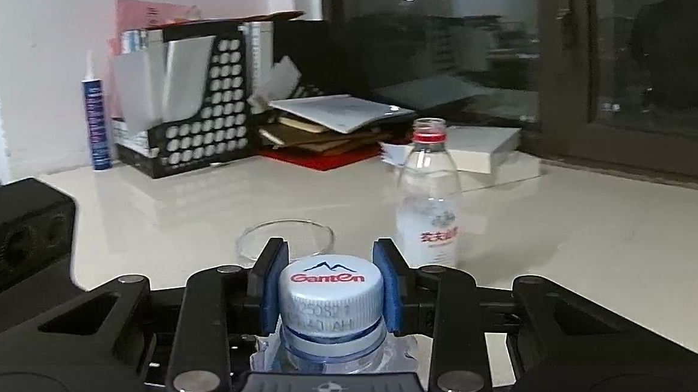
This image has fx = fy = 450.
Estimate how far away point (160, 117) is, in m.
0.879
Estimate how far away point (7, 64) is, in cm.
84.7
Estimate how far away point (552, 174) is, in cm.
76.5
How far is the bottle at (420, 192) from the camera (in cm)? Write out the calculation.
True span: about 5.8 cm
Opposite edges: (398, 191), (459, 194)
Apparent span = sqrt((459 - 398)^2 + (194 - 191)^2) = 61 px
Depth = focal length * true span / apparent span = 450 * 5.8 / 61 = 42.8 cm
